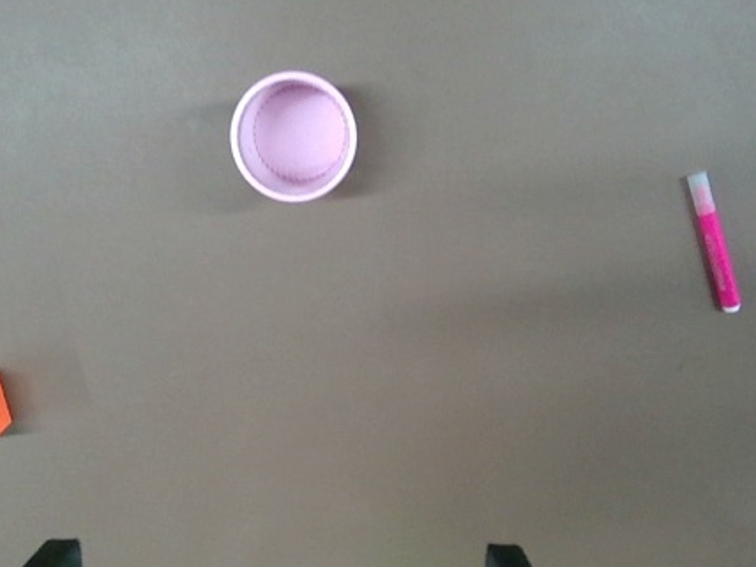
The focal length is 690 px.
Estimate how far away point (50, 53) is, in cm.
56.0
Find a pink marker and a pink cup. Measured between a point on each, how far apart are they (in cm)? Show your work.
Pink marker: pixel (712, 239), depth ≈ 59.1 cm
Pink cup: pixel (295, 138), depth ≈ 57.2 cm
Gap in the image plane ≈ 37.0 cm
Depth gap = 59.1 − 57.2 = 1.9 cm
Total distance = √(gap in the image plane² + depth gap²) = √(37.0² + 1.9²) = 37.0 cm
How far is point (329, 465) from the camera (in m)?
0.668
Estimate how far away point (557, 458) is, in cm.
66.3
